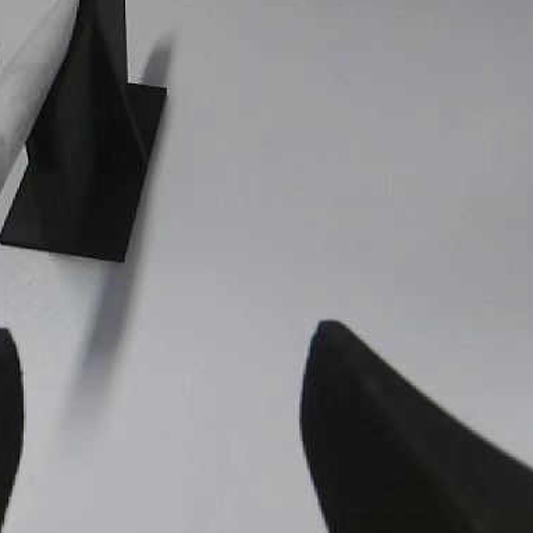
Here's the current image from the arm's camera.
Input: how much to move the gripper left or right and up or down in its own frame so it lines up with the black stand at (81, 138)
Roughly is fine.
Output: Move 4 centimetres to the left and 3 centimetres down.
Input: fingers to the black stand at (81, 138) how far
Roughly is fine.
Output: It's 27 centimetres.
